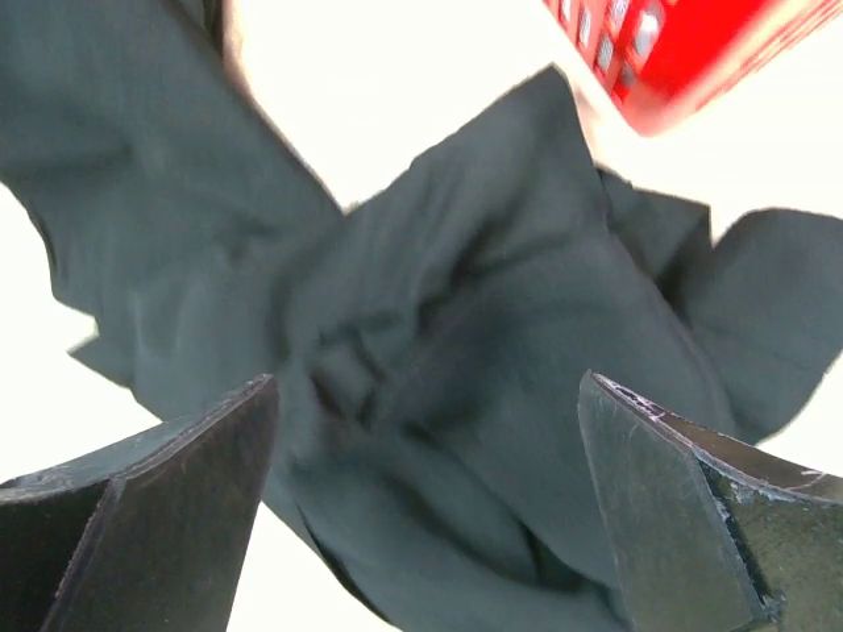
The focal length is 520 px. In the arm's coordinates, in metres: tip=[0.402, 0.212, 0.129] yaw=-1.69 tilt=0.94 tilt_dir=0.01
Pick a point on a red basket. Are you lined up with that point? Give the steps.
Red basket: at (663, 55)
Spot straight below the gripper: (460, 373)
Error right in the picture ≈ 0.074 m
Error up in the picture ≈ 0.108 m
Picture right, in the arm's axes = (cos(yaw), sin(yaw)) = (cos(-1.69), sin(-1.69)) = (-0.119, -0.993)
Picture up, in the arm's axes = (-sin(yaw), cos(yaw)) = (0.993, -0.119)
Move = error right · picture right + error up · picture up = 0.074 · (-0.119, -0.993) + 0.108 · (0.993, -0.119) = (0.098, -0.086) m
Goal = tip + move = (0.402, 0.212) + (0.098, -0.086) = (0.500, 0.126) m
Distance to move = √(0.098² + (-0.086)²) = 0.130 m
Lined up (within 0.02 m)? 0.130 ≥ 0.02, so no
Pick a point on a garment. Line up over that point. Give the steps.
Garment: at (428, 325)
Spot straight below the gripper: (460, 373)
Error right in the picture ≈ -0.016 m
Error up in the picture ≈ 0.021 m
Picture right, in the arm's axes = (cos(yaw), sin(yaw)) = (cos(-1.69), sin(-1.69)) = (-0.119, -0.993)
Picture up, in the arm's axes = (-sin(yaw), cos(yaw)) = (0.993, -0.119)
Move = error right · picture right + error up · picture up = -0.016 · (-0.119, -0.993) + 0.021 · (0.993, -0.119) = (0.023, 0.013) m
Goal = tip + move = (0.402, 0.212) + (0.023, 0.013) = (0.425, 0.225) m
Distance to move = √(0.023² + 0.013²) = 0.026 m
Lined up before moving (within 0.02 m)? 0.026 ≥ 0.02, so no
